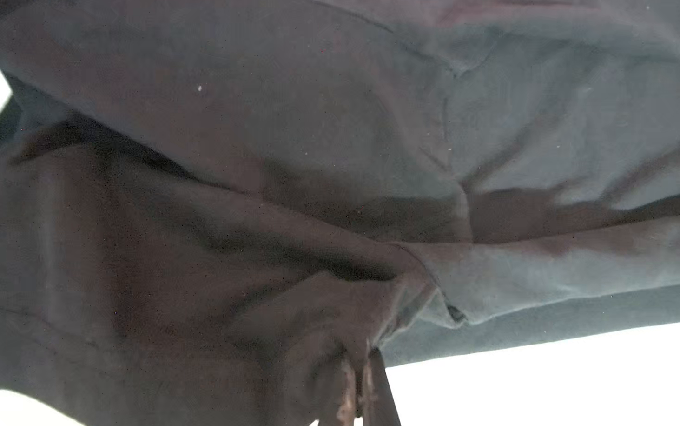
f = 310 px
**Question:** Farther one, the spot at pixel (550, 334) or the spot at pixel (340, 366)?
**Answer:** spot at pixel (550, 334)

**Question:** Farther one, the spot at pixel (97, 123) or the spot at pixel (566, 422)?
**Answer:** spot at pixel (566, 422)

**Question:** Farther one, the spot at pixel (609, 355) or the spot at pixel (276, 106)?
**Answer:** spot at pixel (609, 355)

**Question:** What's the range from the camera to the spot at pixel (39, 158) in m? Just the number.
**Answer:** 0.119

